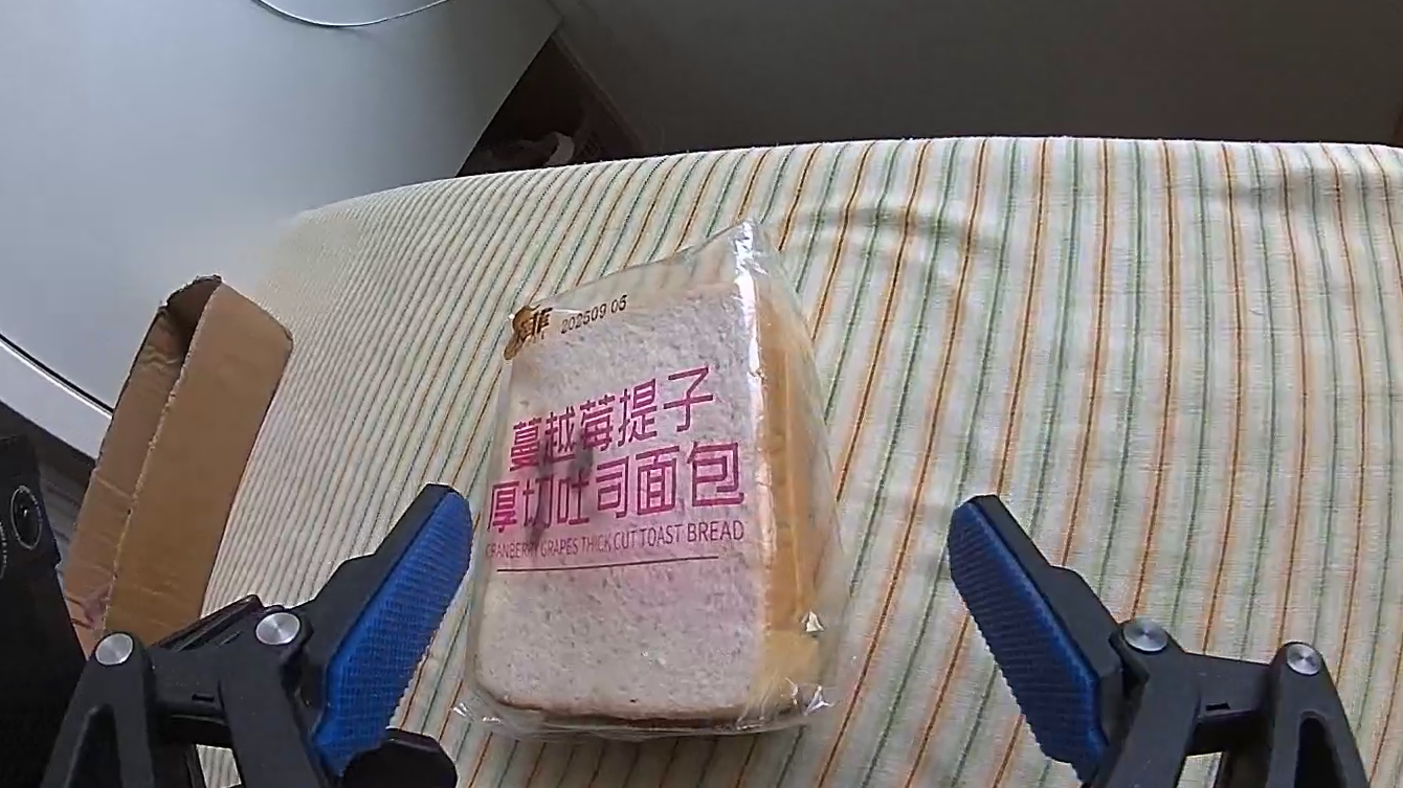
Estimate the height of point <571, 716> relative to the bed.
It's 2.9 cm up.

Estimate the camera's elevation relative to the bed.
The camera is at 14.2 cm.

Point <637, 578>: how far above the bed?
Its height is 3.6 cm.

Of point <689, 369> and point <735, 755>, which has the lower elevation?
It's point <735, 755>.

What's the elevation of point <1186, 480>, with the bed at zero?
It's 0.0 cm up.

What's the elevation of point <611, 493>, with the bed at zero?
Its height is 3.6 cm.

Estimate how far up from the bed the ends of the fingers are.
The tips are 2.7 cm up.

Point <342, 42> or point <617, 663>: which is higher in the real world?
Point <342, 42> is higher.

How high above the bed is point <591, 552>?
Its height is 3.5 cm.

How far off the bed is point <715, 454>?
Its height is 4.0 cm.

